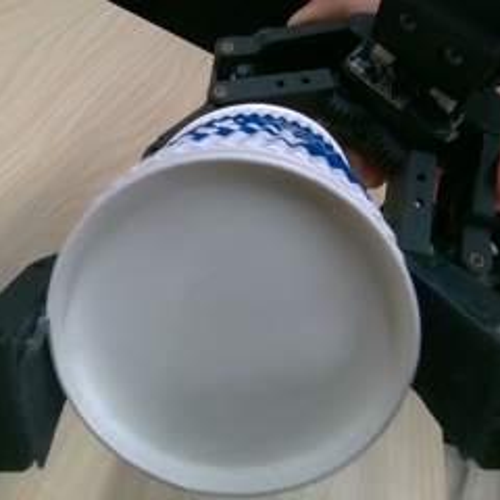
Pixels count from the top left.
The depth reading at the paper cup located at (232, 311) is eight centimetres.
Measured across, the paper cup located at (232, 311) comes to six centimetres.
